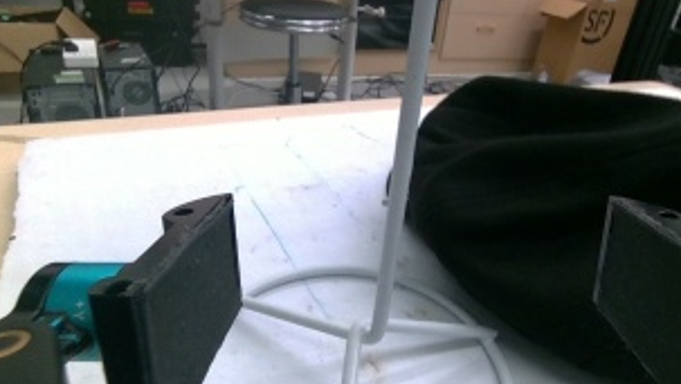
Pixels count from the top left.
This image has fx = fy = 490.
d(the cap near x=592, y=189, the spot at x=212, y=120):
347 mm
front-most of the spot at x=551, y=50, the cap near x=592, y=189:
the cap near x=592, y=189
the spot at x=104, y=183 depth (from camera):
337 mm
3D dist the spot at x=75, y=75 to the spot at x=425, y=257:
1497 mm
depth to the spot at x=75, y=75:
1476 mm
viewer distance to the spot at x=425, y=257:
289 mm
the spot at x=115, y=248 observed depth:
277 mm
